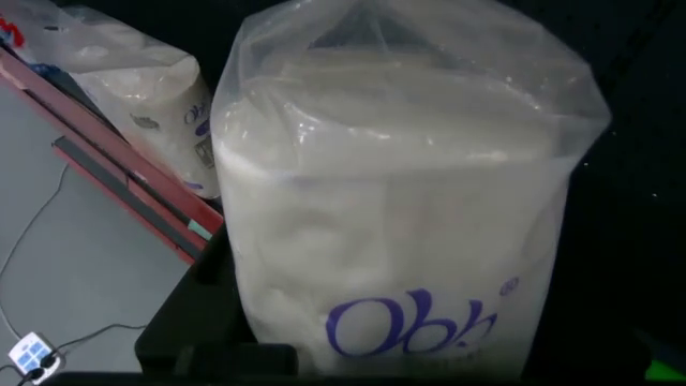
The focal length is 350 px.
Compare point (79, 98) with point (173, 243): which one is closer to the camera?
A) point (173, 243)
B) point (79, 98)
B
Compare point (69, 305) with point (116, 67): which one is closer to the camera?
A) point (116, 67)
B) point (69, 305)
A
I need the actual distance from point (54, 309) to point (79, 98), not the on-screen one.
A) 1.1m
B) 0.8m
A
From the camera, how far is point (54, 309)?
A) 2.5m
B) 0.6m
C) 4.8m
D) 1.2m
D
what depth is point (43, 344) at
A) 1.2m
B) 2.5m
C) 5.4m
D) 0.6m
A
